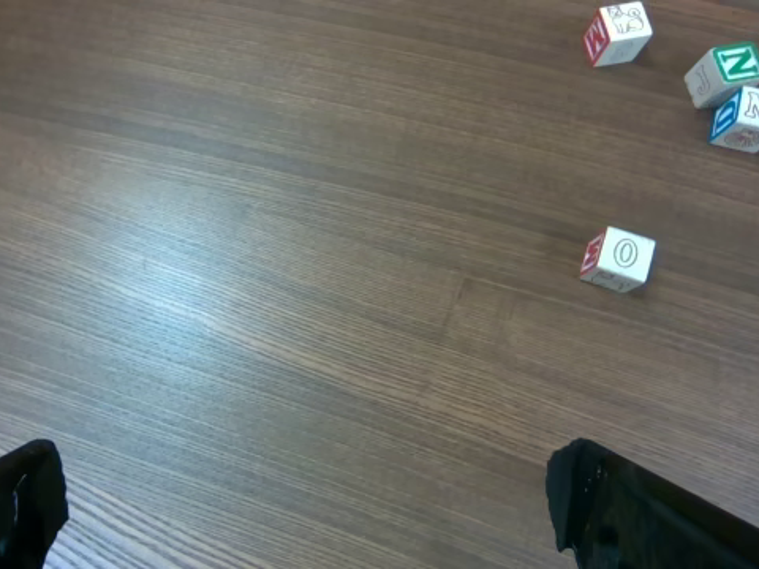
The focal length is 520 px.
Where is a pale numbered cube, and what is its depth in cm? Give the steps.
Position in the image: (731, 68)
Edges: (711, 49), (734, 92)
Span in pixels = √((734 − 711)² + (92 − 49)²) = 49 px
Real span ≈ 3.5 cm
Depth = focal length × real span ÷ span in pixels = 520 × 3.5 ÷ 49 = 37.1 cm
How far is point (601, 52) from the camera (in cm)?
39.2
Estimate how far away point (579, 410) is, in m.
0.335
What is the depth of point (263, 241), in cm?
38.1
